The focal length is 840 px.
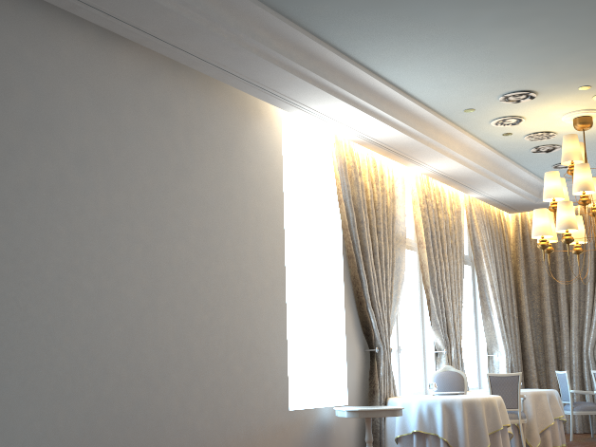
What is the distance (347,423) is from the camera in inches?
404

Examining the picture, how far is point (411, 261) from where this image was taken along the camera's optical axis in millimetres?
13244

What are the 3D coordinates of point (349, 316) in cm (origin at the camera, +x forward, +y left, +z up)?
(1063, -65, -118)

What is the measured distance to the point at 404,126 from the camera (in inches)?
408

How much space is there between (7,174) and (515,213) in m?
11.7

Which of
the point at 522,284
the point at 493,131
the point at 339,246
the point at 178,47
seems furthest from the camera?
the point at 522,284

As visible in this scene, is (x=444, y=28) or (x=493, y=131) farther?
(x=493, y=131)

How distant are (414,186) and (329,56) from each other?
15.0 feet

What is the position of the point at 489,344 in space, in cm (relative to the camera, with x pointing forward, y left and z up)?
(1483, -334, -211)

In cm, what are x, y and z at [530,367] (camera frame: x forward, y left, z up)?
(1548, -423, -264)

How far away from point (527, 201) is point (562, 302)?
1988 mm

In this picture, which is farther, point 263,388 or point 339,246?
point 339,246

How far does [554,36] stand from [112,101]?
4.25m

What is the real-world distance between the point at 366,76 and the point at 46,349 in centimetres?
453

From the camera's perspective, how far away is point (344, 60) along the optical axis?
8.53 m

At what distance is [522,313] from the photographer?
1572cm

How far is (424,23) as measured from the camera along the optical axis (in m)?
7.82

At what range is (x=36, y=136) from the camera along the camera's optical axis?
6513 millimetres

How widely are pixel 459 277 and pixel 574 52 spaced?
5.44m

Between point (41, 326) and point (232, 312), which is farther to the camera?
point (232, 312)

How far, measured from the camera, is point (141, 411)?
7166 mm

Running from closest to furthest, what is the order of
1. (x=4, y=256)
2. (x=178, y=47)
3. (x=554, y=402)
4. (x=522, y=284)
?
(x=4, y=256), (x=178, y=47), (x=554, y=402), (x=522, y=284)

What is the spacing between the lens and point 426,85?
375 inches
